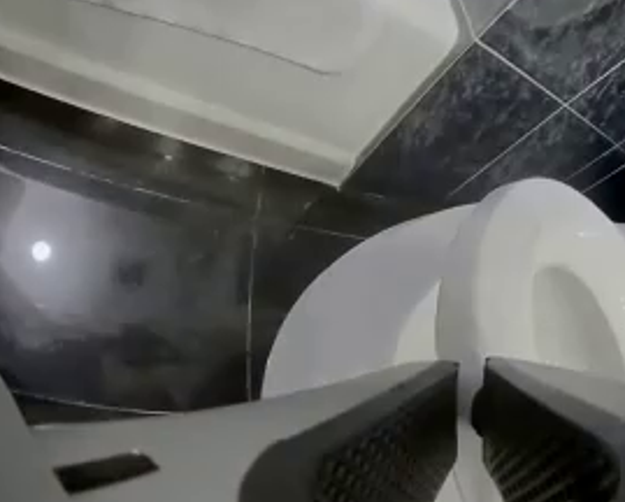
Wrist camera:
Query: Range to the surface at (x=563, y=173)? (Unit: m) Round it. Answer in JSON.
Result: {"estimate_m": 0.64}
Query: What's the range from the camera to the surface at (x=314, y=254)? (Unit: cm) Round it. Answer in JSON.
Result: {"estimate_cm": 67}
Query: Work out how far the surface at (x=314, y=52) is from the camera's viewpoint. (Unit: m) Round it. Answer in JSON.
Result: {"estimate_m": 0.46}
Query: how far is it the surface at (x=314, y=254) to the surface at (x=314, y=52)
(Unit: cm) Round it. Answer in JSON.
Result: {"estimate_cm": 35}
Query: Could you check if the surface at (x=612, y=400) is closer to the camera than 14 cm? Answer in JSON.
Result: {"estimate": true}
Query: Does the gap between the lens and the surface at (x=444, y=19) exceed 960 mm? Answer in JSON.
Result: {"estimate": false}
